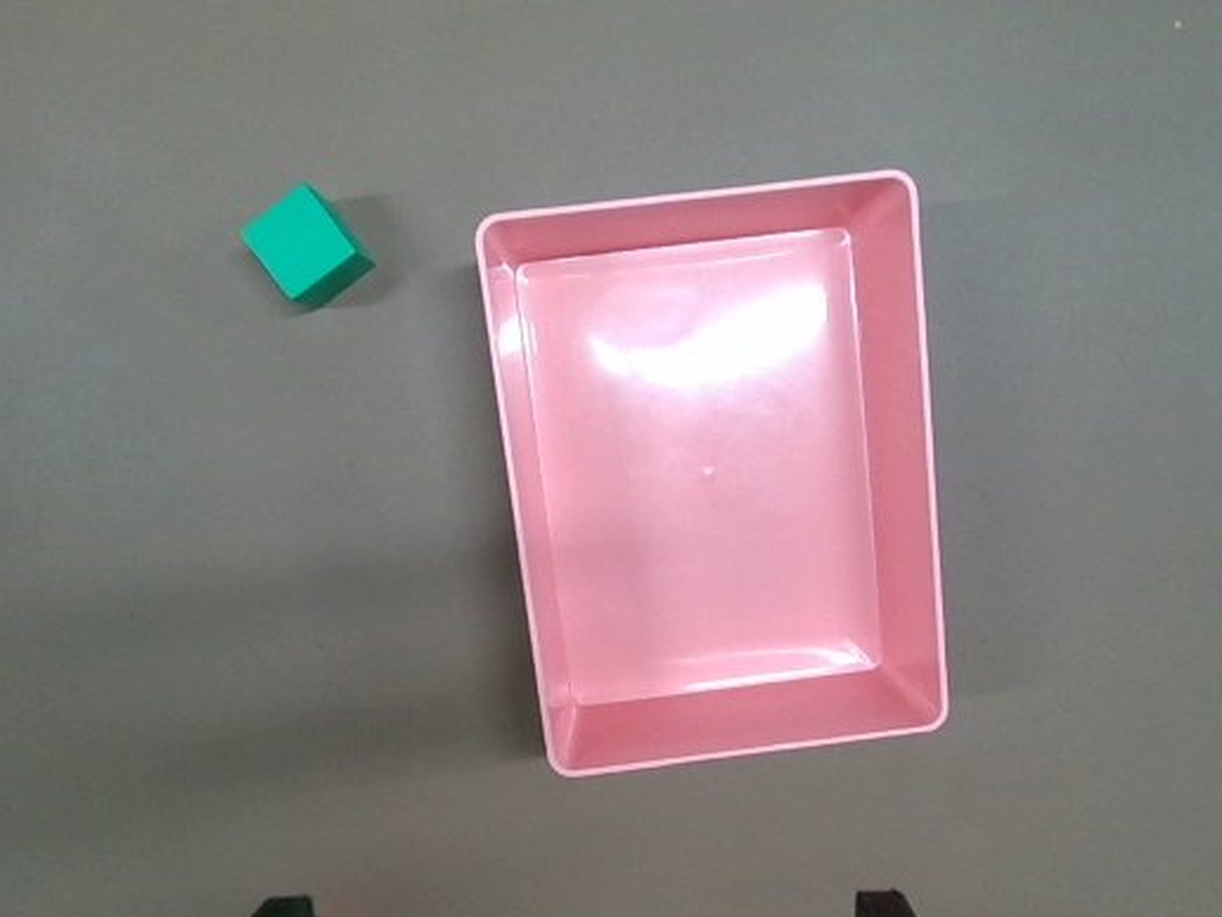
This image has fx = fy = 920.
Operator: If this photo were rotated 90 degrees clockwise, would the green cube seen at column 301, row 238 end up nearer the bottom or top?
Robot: Top
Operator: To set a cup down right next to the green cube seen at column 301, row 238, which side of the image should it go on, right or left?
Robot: Left
